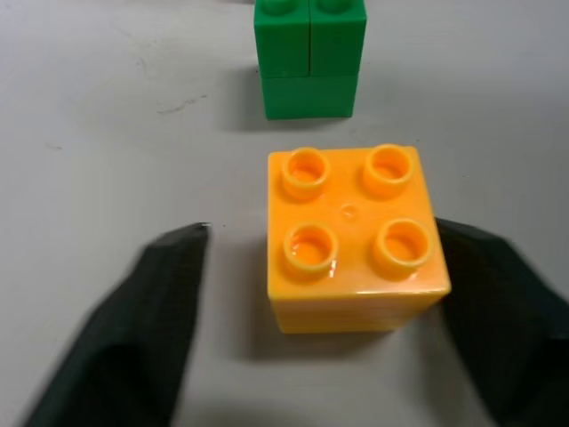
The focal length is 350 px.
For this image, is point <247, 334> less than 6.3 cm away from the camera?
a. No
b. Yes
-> a. No
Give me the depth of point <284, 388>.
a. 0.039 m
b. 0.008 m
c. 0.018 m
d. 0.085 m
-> d. 0.085 m
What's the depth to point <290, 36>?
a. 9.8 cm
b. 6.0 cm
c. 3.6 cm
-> a. 9.8 cm
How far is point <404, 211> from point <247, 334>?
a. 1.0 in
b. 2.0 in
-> b. 2.0 in
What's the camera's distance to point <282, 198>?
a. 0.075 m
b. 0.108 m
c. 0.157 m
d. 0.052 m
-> a. 0.075 m
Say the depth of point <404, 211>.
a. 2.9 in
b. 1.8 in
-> a. 2.9 in
